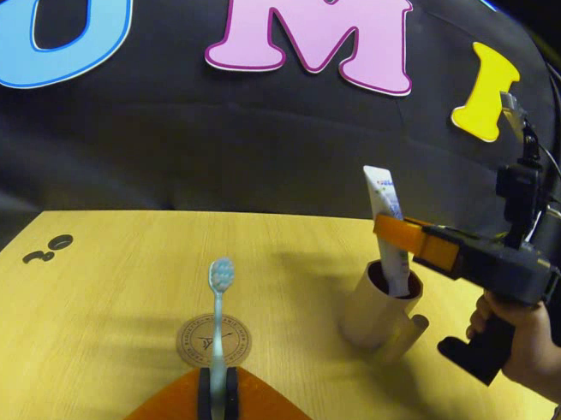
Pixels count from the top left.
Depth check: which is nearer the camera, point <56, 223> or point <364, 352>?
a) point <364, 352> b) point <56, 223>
a
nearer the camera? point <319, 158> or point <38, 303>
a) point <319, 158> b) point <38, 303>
b
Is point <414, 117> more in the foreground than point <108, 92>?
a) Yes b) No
b
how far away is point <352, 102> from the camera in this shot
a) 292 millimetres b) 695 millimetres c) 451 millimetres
c
